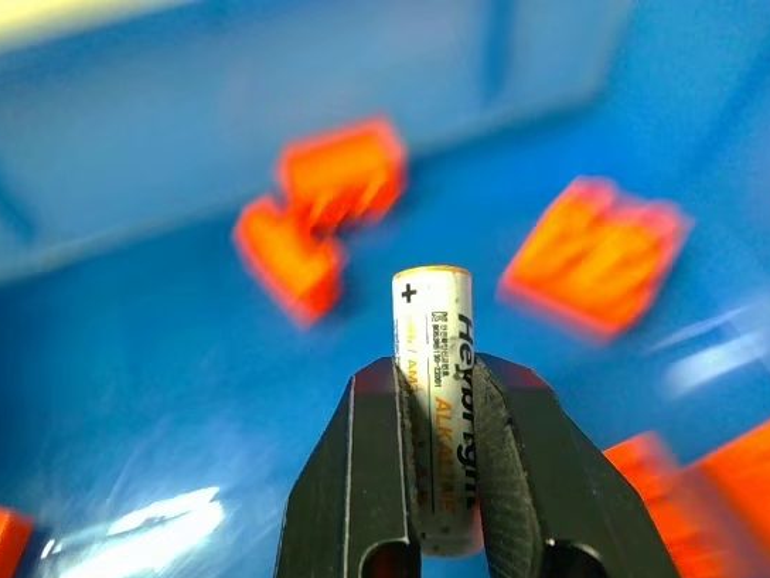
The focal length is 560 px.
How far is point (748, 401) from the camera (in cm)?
12.9
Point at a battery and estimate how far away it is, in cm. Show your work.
Position in the image: (432, 296)
Edges: (431, 267), (441, 555)
Apparent size = sqrt((441 - 431)**2 + (555 - 267)**2) = 288 px
Real size ~ 4.7 cm
Distance from the camera = focal length * real size / apparent size = 560 * 4.7 / 288 = 9.1 cm
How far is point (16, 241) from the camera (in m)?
0.164
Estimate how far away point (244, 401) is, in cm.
14.4
